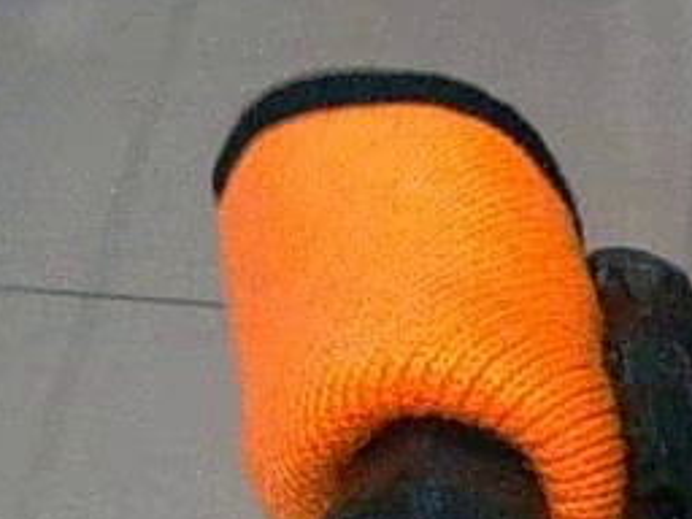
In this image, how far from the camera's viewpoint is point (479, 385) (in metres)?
0.068

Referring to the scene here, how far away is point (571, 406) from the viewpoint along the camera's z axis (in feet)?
0.224

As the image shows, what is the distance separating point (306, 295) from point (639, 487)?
2.9 cm

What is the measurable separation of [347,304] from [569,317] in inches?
0.62

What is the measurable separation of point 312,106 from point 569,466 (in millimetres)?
44

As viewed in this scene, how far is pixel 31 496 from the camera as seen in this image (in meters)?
0.953

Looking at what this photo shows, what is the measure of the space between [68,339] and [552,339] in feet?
3.172

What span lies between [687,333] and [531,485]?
0.019 m

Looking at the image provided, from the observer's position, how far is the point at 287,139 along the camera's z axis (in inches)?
3.68

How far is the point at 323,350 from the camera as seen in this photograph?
76 millimetres

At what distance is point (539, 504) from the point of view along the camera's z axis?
0.214 ft

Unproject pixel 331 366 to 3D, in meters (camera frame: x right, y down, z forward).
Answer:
(-0.001, 0.007, 0.074)

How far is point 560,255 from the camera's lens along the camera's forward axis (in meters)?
0.080

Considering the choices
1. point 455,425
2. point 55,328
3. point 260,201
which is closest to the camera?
point 455,425

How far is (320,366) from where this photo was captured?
0.076m

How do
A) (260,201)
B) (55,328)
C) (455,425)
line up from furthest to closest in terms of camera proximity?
1. (55,328)
2. (260,201)
3. (455,425)

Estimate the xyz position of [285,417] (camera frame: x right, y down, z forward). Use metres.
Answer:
(-0.004, 0.011, 0.077)

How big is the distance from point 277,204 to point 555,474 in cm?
3.6

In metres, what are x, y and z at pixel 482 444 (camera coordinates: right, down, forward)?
(0.009, 0.012, 0.068)

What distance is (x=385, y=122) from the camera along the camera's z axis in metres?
0.091

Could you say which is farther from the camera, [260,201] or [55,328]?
[55,328]

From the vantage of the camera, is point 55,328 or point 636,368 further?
point 55,328
